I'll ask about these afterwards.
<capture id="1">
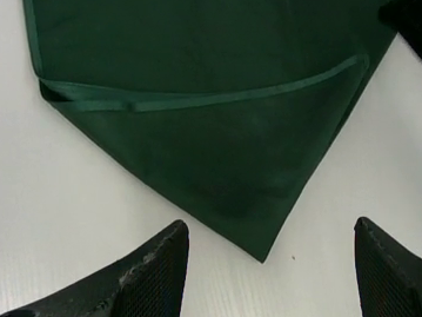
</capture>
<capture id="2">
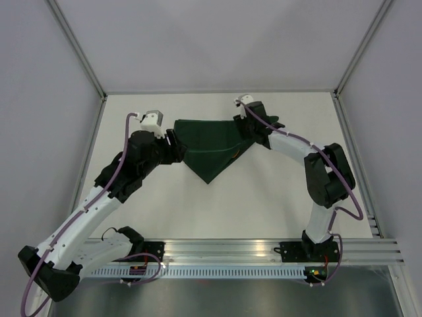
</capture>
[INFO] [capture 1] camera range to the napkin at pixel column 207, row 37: 44 cm
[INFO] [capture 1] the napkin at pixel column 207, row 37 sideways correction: 6 cm to the left
